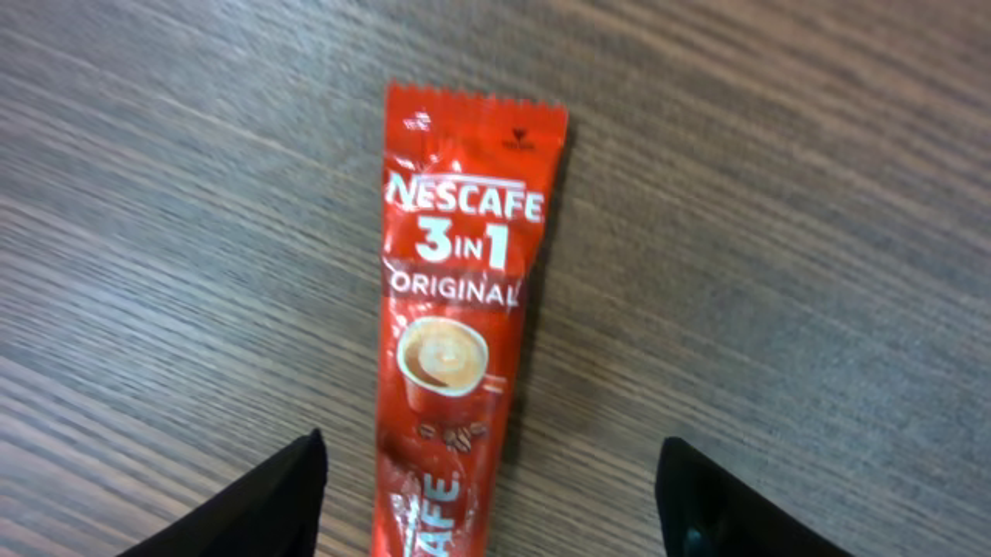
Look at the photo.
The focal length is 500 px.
**For the packet seen at <473, 146>, what's the left/right correction for the gripper? A rough figure will do. Answer in a sentence.**
The off-center distance of the packet seen at <473, 146> from the gripper centerline is 3mm to the left.

**For the hand to aim right at the packet seen at <473, 146>, up or down according to its camera? Answer in a sentence.**
In the camera picture, the vertical way to aim at the packet seen at <473, 146> is up.

**Camera distance of the packet seen at <473, 146>? A rough figure will do. Answer in a sentence.**
The packet seen at <473, 146> sits 96mm from the camera.

